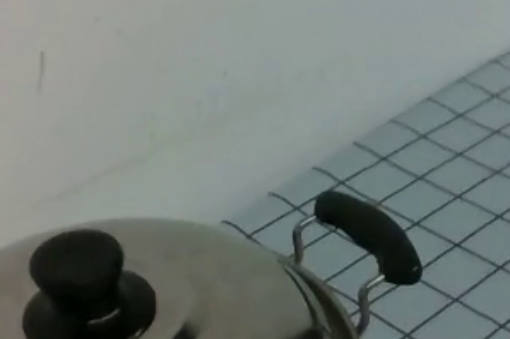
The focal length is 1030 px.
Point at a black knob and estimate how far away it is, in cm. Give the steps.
Pixel: (76, 266)
Edges: (29, 273), (122, 273)
Size in the image = 122 − 29 = 93 px
Actual size ≈ 3.6 cm
Depth = focal length × actual size / size in the image = 1030 × 3.6 / 93 = 39.9 cm
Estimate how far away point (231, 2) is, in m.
0.710
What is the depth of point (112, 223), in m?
0.512
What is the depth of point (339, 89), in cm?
83.1
